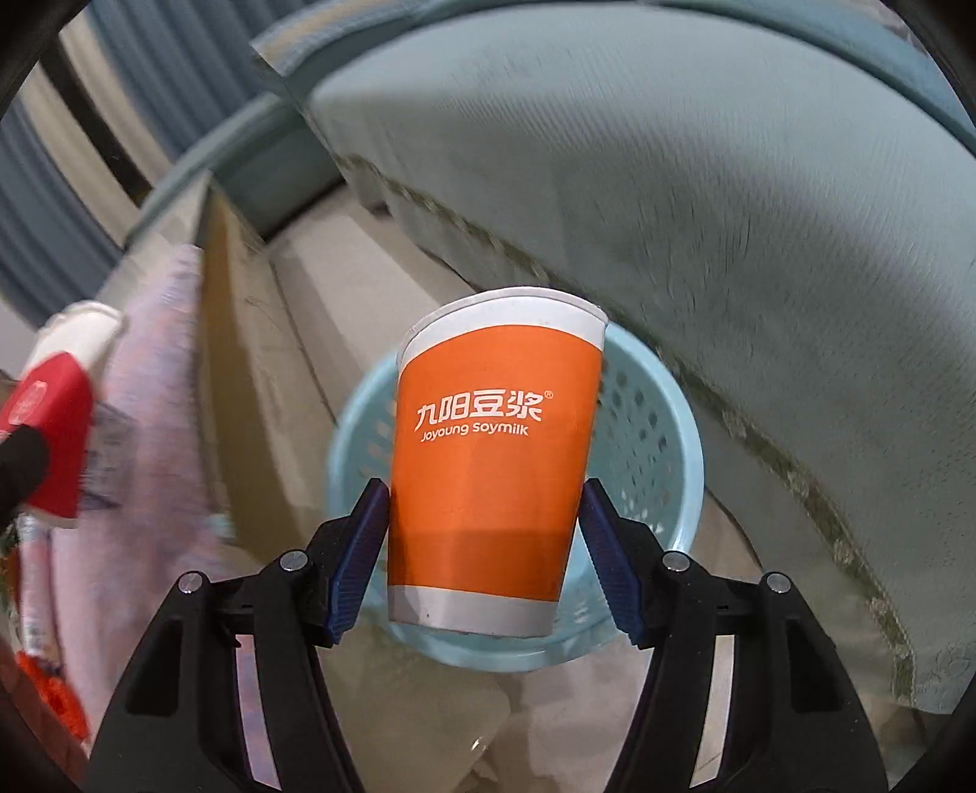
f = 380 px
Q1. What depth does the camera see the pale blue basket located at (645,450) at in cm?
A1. ~28.8 cm

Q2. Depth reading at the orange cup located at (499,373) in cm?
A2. ~12.0 cm

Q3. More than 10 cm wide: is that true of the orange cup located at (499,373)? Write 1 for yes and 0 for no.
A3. 0

